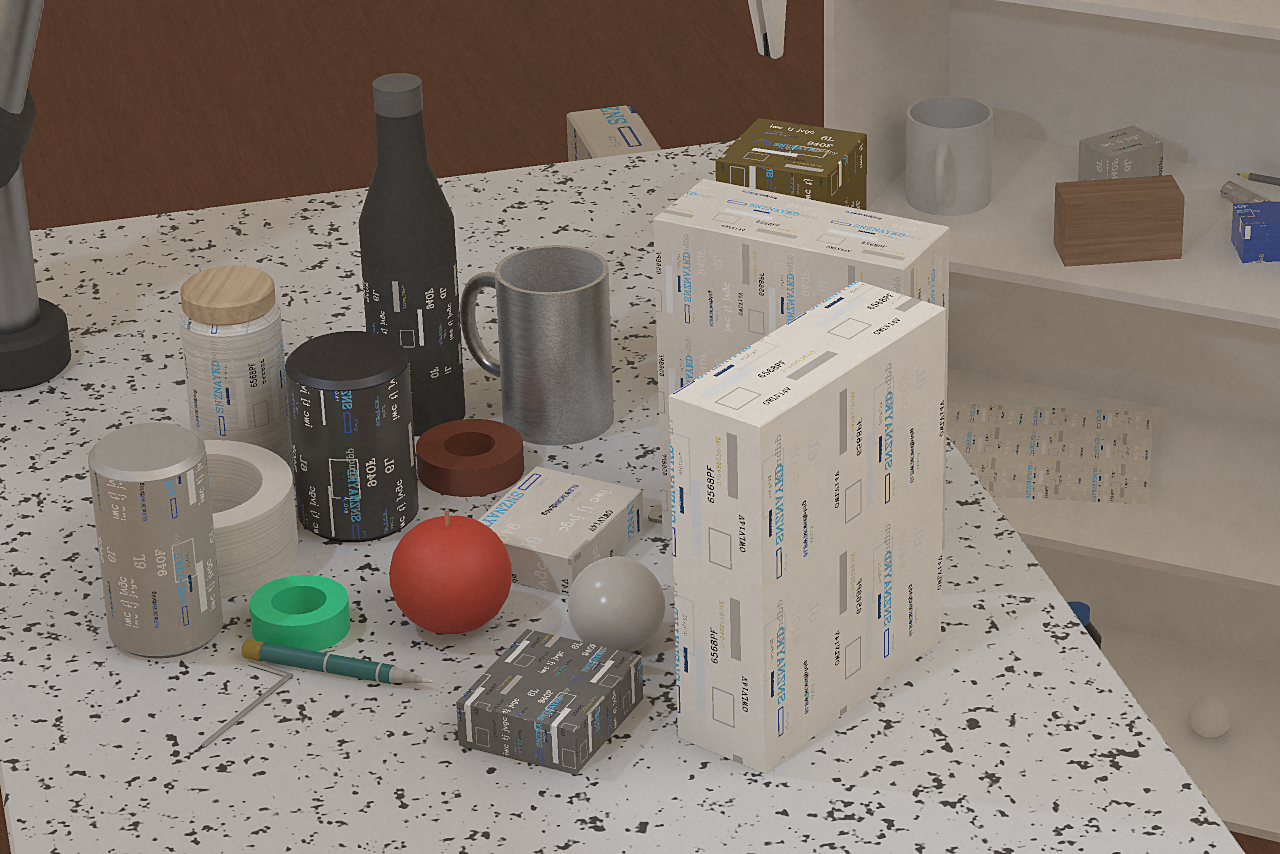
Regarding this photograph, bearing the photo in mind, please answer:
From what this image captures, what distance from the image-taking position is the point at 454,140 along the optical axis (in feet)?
16.058

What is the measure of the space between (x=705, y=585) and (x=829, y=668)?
9.8 centimetres

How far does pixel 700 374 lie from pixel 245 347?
11.20 inches

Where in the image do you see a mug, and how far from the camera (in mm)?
(549,342), 2141 mm

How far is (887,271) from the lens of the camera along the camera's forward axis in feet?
6.257

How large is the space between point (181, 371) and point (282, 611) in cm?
33.4

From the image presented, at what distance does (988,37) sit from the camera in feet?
11.208

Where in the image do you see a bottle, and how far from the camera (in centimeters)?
(412, 255), 213.2 centimeters

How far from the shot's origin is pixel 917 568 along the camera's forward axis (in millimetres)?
1911

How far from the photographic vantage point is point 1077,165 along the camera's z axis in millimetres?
3385

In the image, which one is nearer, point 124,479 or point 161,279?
point 124,479

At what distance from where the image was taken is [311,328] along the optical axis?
2.333 metres

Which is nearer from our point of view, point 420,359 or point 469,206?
point 420,359

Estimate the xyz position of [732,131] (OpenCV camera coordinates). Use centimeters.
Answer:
(13.2, -42.1, 489.4)

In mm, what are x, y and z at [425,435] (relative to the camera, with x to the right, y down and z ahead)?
(-134, 5, 2152)

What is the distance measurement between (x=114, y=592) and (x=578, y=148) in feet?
7.611

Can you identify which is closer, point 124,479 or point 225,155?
point 124,479

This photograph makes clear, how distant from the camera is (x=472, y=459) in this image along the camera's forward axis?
212.3 cm

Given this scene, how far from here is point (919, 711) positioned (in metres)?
1.893
